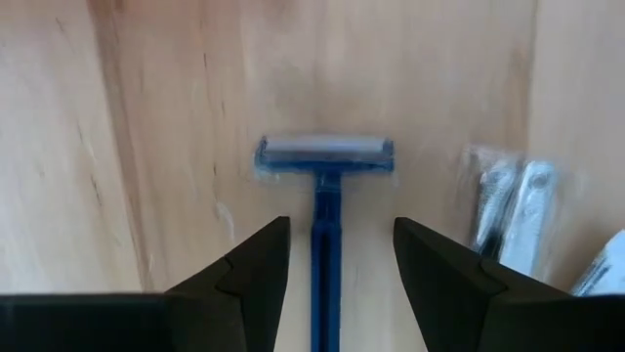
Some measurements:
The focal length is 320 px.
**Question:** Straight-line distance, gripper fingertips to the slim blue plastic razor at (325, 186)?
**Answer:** 19 mm

